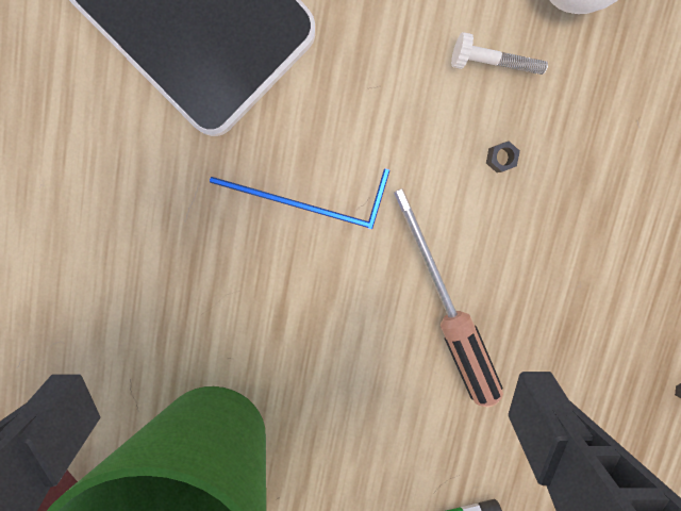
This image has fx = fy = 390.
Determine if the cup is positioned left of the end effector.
Yes

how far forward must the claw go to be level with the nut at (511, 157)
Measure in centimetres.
That'd be 12.9cm.

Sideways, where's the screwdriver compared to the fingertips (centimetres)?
Probably 6.5cm right.

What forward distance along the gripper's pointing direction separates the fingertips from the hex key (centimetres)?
11.7cm in the pointing direction.

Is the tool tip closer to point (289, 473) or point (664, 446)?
It's point (289, 473) that's closer.

